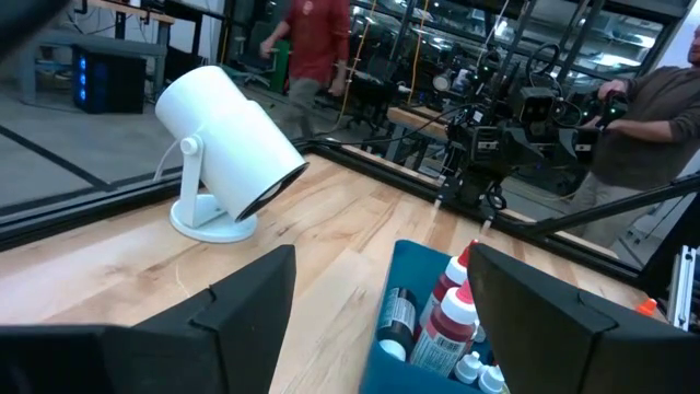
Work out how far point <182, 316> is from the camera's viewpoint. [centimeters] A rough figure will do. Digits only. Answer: 6
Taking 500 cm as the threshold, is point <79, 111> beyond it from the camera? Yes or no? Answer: No.
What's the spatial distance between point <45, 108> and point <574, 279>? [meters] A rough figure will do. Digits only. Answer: 4.00
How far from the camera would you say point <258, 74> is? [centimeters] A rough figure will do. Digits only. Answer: 421
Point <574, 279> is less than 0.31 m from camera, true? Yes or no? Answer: No.
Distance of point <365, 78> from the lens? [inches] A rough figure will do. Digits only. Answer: 129
